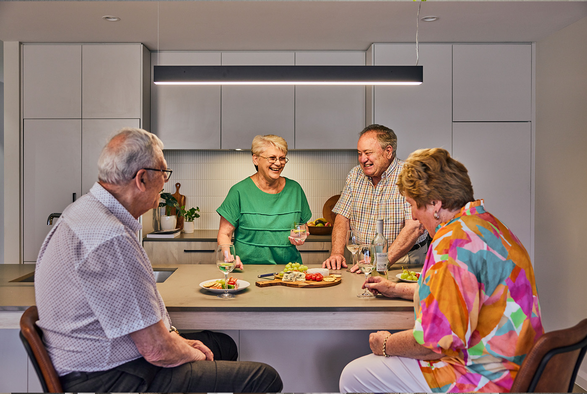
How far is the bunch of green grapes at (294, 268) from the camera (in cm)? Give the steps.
Edges: (284, 266), (308, 268)
Physical span ≈ 11.2 cm
Span in pixels = √((308 − 284)² + (268 − 266)²) = 24 px
Focal length ≈ 440 px
Depth = focal length × physical span / span in pixels = 440 × 11.2 / 24 = 205.3 cm
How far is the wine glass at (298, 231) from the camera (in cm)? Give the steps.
Edges: (298, 223), (298, 241)
Physical span ≈ 9.5 cm
Span in pixels = 241 − 223 = 18 px
Depth = focal length × physical span / span in pixels = 440 × 9.5 / 18 = 232.2 cm
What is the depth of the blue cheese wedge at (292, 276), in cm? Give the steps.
Edges: (282, 276), (305, 276)
Physical span ≈ 10.5 cm
Span in pixels = 305 − 282 = 23 px
Depth = focal length × physical span / span in pixels = 440 × 10.5 / 23 = 200.9 cm
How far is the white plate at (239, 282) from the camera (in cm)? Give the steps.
Edges: (199, 286), (250, 284)
Physical span ≈ 22.1 cm
Span in pixels = √((250 − 199)² + (286 − 284)²) = 51 px
Depth = focal length × physical span / span in pixels = 440 × 22.1 / 51 = 190.7 cm
